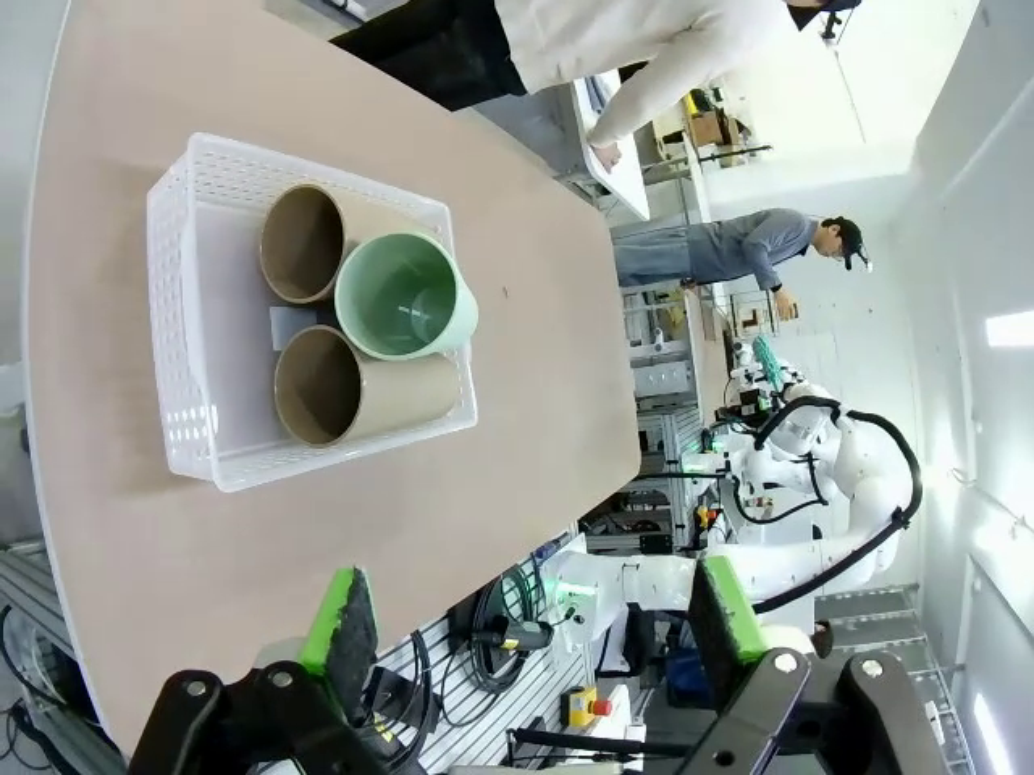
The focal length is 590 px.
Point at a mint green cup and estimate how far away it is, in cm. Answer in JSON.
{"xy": [404, 299], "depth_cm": 41.5}
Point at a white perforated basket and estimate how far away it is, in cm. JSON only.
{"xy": [214, 305], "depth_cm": 37.4}
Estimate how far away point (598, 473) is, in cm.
100.6
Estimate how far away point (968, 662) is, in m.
2.85
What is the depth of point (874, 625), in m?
3.92
